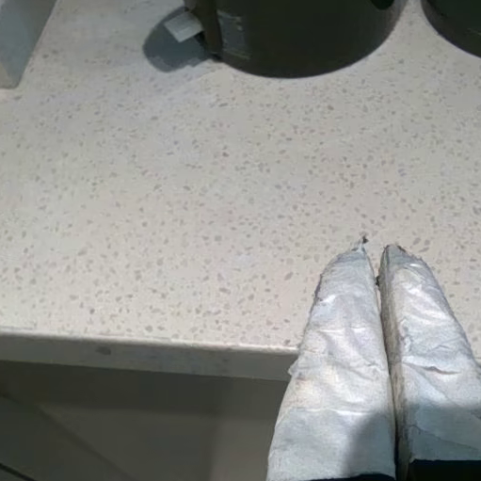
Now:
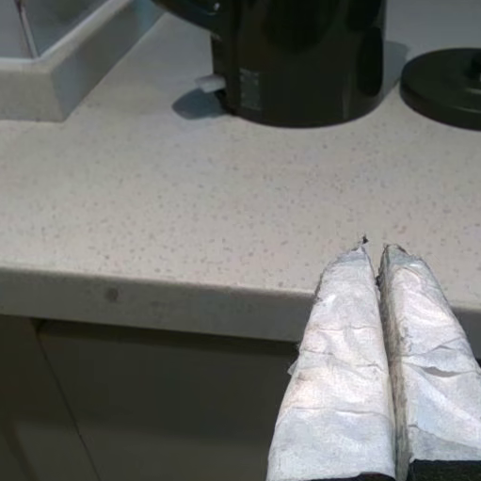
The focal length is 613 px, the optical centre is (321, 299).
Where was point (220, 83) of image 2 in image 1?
[196, 27]
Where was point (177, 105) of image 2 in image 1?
[148, 47]
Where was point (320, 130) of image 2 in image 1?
[323, 78]
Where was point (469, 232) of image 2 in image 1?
out of view
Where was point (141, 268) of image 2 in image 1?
[131, 322]
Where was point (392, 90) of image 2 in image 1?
out of view
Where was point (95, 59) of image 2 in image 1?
out of view
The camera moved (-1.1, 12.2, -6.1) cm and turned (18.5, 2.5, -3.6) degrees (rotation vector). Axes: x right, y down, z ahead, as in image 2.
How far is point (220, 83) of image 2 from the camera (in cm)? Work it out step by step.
In image 1: (196, 27)
Lens distortion: small
Corrected for the turn = (196, 27) rotated by (-18.5, -2.5, 3.6) degrees = (190, 232)
Parallax in y = 232 - 83 = 149 px
Pixels from centre = 232 - 299 = -67 px
Depth = (focal length × move down - pixels from centre × move ahead) / parallax = (613 × 12.2 - (-67) × (-6.1)) / 149 = (7478.6 - 408.7) / 149 = 7069.9 / 149 = 47.4 cm
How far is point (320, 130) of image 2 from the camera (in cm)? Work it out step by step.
In image 1: (323, 78)
Lens distortion: small
Corrected for the turn = (323, 78) rotated by (-18.5, -2.5, 3.6) degrees = (304, 284)
Parallax in y = 284 - 130 = 154 px
Pixels from centre = 284 - 299 = -15 px
Depth = (focal length × move down - pixels from centre × move ahead) / parallax = (613 × 12.2 - (-15) × (-6.1)) / 154 = (7478.6 - 91.5) / 154 = 7387.1 / 154 = 48.0 cm
